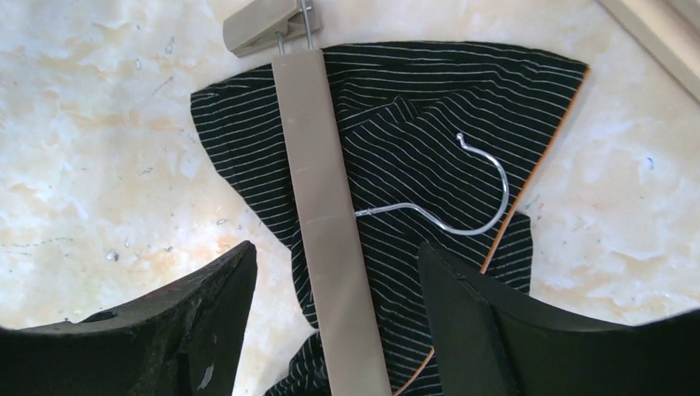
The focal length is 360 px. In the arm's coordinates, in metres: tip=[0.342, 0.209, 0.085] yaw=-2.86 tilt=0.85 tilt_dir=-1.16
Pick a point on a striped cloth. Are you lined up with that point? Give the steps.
Striped cloth: pixel (418, 91)
Spot straight below the gripper: (350, 239)
Error right in the picture ≈ 0.034 m
Error up in the picture ≈ 0.080 m
Picture right, in the arm's axes = (cos(yaw), sin(yaw)) = (cos(-2.86), sin(-2.86)) = (-0.961, -0.278)
Picture up, in the arm's axes = (-sin(yaw), cos(yaw)) = (0.278, -0.961)
Move = error right · picture right + error up · picture up = 0.034 · (-0.961, -0.278) + 0.080 · (0.278, -0.961) = (-0.010, -0.086) m
New position = tip + move = (0.342, 0.209) + (-0.010, -0.086) = (0.332, 0.123) m
Distance to move = √((-0.010)² + (-0.086)²) = 0.087 m
Lined up (within 0.02 m)? 0.087 ≥ 0.02, so no
